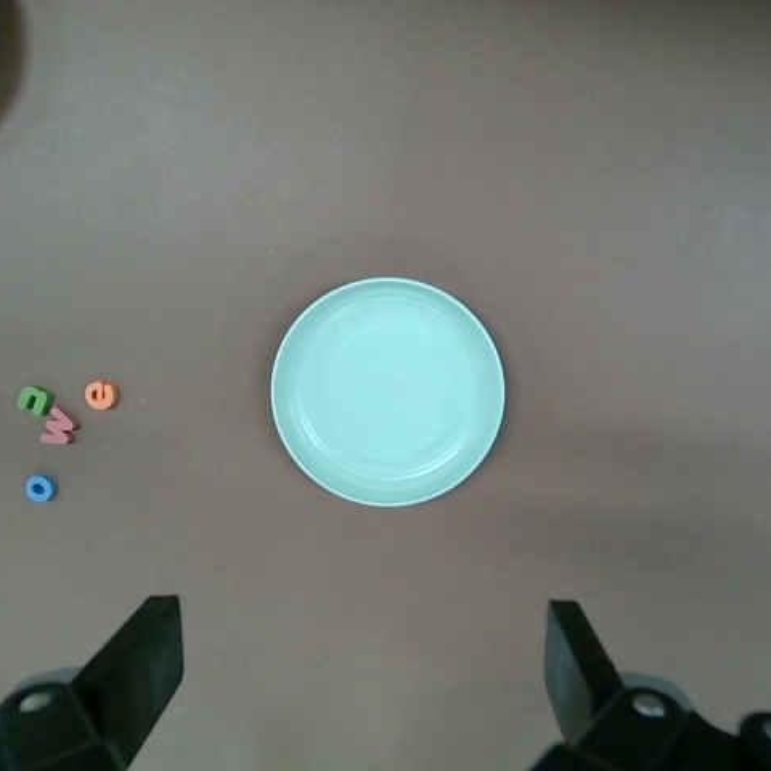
The z-distance from the camera to the green plate at pixel (386, 392) is 550mm.
The true width of the green plate at pixel (386, 392) is 202mm.
